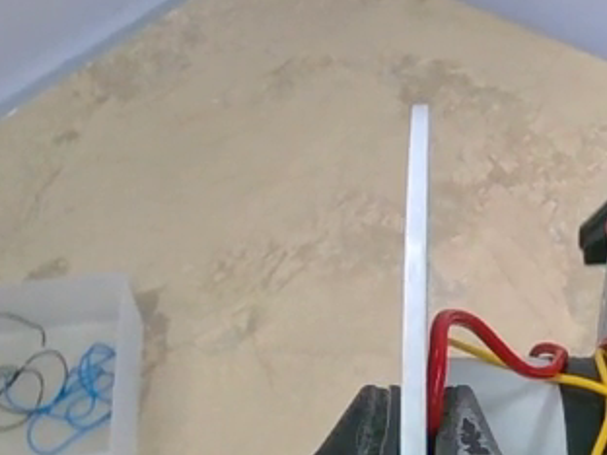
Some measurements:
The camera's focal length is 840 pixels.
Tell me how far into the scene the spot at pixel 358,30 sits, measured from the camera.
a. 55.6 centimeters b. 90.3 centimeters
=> b.
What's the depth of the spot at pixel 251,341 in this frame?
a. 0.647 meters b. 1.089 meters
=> a.
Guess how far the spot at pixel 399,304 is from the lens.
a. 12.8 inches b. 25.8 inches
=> b.
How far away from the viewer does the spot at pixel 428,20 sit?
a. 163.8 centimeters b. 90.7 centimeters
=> b.
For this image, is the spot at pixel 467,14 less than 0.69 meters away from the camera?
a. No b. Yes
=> a.
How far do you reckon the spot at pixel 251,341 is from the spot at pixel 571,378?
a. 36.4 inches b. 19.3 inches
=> b.
